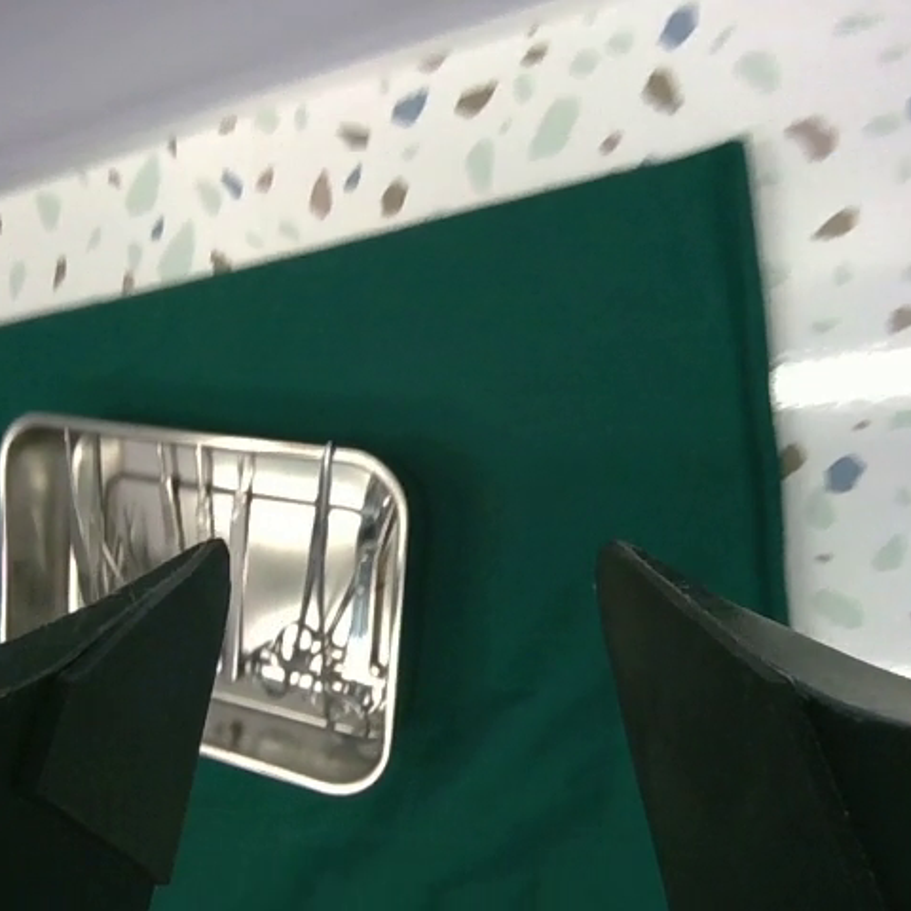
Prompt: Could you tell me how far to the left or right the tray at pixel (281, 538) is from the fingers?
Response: My estimate is 71 millimetres left.

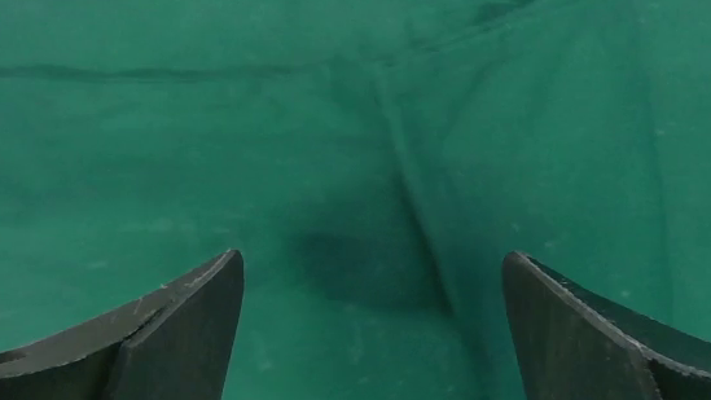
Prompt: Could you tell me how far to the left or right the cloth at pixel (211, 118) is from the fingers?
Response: My estimate is 70 millimetres left.

